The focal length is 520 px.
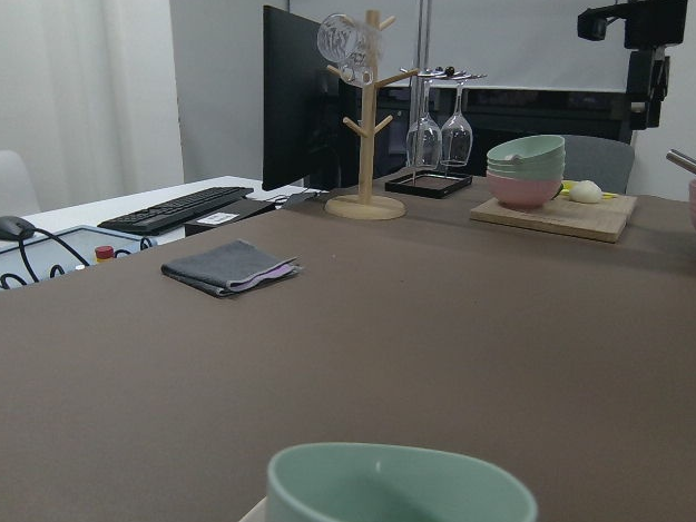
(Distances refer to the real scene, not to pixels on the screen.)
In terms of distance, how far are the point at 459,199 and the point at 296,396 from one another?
2.483 ft

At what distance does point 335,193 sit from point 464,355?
2.187ft

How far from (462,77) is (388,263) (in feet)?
1.84

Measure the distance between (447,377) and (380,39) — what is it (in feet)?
2.04

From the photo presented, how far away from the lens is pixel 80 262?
85.5cm

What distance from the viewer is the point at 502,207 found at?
940 mm

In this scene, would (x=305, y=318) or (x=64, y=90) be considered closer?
(x=305, y=318)

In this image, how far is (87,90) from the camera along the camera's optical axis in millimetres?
2392

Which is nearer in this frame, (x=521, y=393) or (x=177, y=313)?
(x=521, y=393)

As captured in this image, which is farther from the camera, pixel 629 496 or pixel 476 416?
pixel 476 416

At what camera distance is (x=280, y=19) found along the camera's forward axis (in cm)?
85.9

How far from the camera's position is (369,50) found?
0.83 meters

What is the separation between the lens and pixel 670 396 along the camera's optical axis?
1.343 ft

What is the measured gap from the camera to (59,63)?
2370 millimetres

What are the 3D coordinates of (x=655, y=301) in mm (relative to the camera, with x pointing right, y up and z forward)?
(353, -46, 594)

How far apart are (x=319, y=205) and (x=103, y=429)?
0.68 meters

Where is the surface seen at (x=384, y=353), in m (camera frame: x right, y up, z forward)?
(0.033, -0.083, 0.463)

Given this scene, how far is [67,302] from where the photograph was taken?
0.54 m

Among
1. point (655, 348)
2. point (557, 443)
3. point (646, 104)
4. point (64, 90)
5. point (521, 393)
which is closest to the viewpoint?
point (557, 443)

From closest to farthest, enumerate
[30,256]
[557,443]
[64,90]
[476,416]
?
[557,443] < [476,416] < [30,256] < [64,90]

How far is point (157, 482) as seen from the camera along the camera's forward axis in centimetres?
30.8

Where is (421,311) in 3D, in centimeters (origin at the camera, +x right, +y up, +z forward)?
(7.8, -5.3, 55.0)

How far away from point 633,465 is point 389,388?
17.3cm
